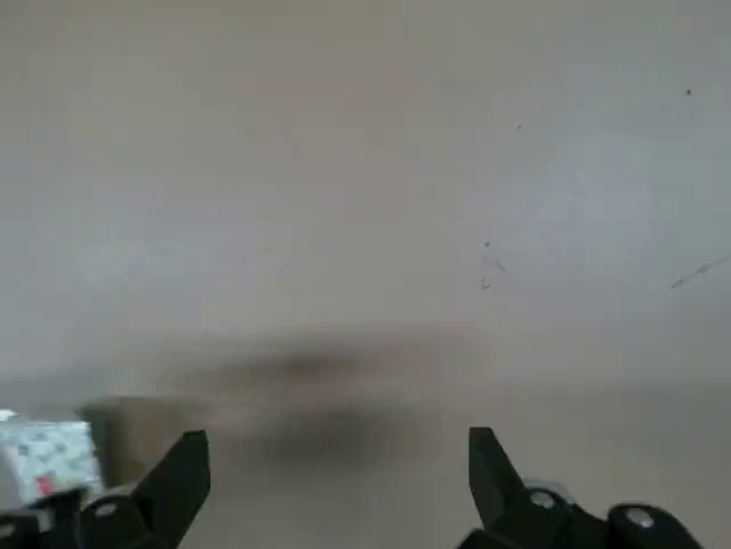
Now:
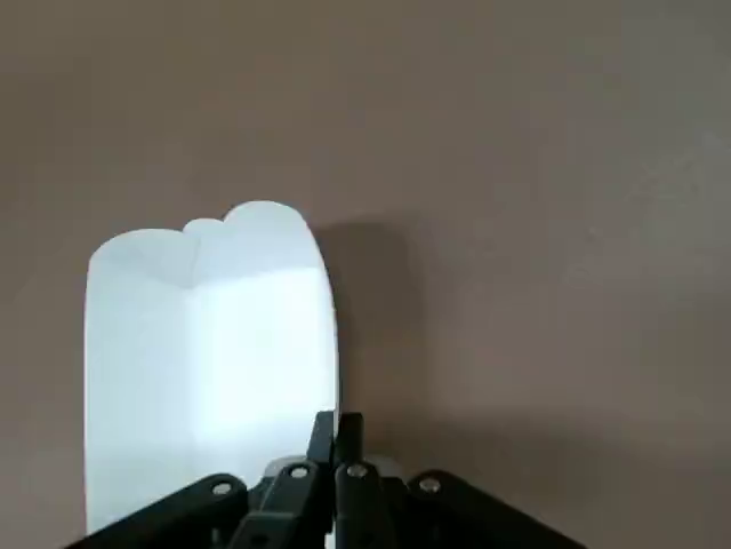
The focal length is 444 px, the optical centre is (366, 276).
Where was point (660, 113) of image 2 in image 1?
[373, 367]
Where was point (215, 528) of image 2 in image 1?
on the gripper
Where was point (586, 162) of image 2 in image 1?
[336, 379]
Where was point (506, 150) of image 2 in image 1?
[302, 359]
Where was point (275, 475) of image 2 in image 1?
on the gripper
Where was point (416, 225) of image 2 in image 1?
[251, 383]
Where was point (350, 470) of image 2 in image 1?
on the gripper
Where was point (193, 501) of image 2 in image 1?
on the gripper
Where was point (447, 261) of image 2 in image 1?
[262, 407]
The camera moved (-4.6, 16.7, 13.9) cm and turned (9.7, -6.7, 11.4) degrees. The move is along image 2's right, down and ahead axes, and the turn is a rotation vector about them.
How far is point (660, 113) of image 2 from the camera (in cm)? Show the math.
In image 1: (373, 367)
Lens distortion: small
With the camera's turn undone = (373, 367) rotated by (-9.7, 6.7, -11.4) degrees = (454, 441)
Disparity in y = 441 − 113 = 328 px
Pixels from centre = 441 − 276 = 165 px
Depth = (focal length × move down − pixels from centre × move ahead) / disparity = (444 × 16.7 − 165 × 13.9) / 328 = (7414.8 − 2293.5) / 328 = 5121.3 / 328 = 15.6 cm
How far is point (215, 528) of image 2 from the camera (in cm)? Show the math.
In image 1: it moves with the camera, so can't triangulate
Depth ≈ 9.6 cm
